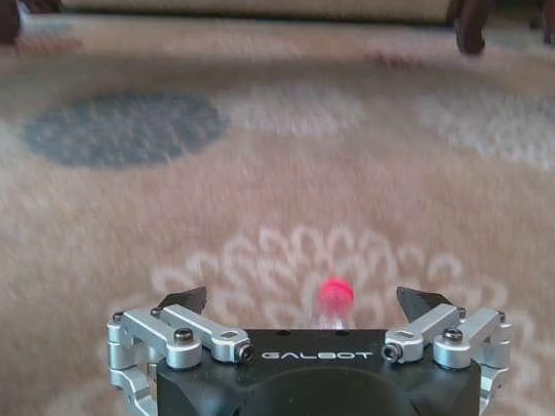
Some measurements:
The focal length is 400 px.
> What's the depth of the spot at pixel (438,40) in this frame (m)?
It's 1.592 meters away.
> What's the camera's distance to the spot at pixel (172,134) (m)?
It's about 0.734 meters away.
> What's the front-to-back distance from the spot at pixel (217,299) to the spot at pixel (54,215), relative to the camera (m)?
The gap is 0.106 meters.
> The spot at pixel (545,344) and the spot at pixel (173,176): which one is nearer to the camera?
That's the spot at pixel (545,344).
> The spot at pixel (275,92) — depth (m)?
Close to 0.954 meters.
> How much is the distance from the spot at pixel (54,215) to the spot at pixel (172,134) (m)?
Roughly 0.277 meters in a straight line.
